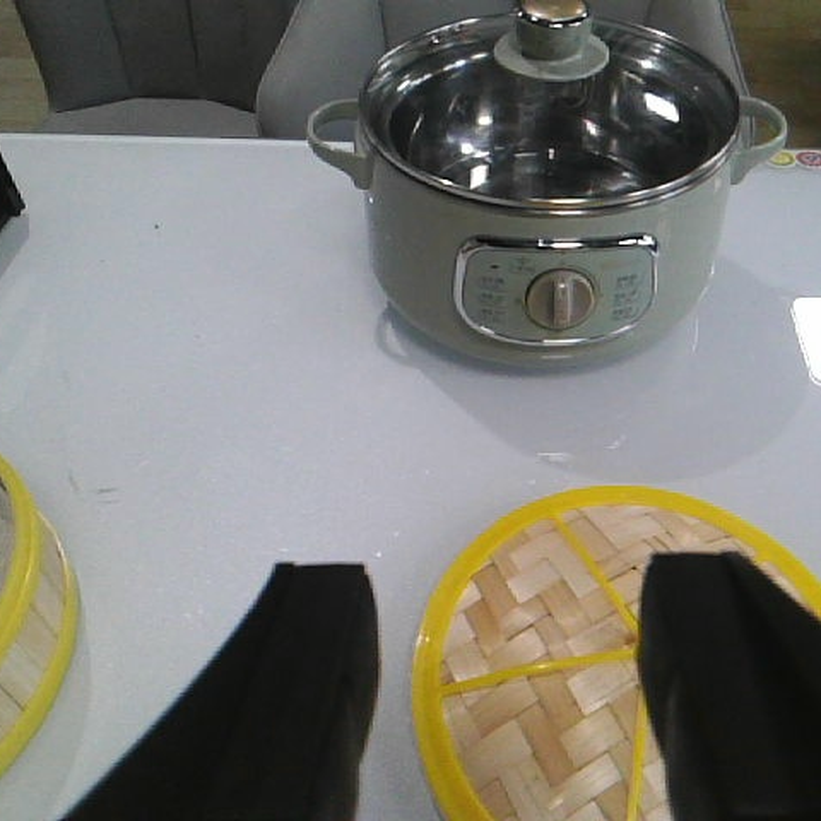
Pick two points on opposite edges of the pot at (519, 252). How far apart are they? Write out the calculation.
True span ~ 25.2 cm
Opposite edges: (365, 87), (710, 273)
Apparent span = sqrt((710 - 365)**2 + (273 - 87)**2) = 392 px
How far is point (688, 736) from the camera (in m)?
0.085
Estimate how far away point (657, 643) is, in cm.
9.7
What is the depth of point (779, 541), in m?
0.482
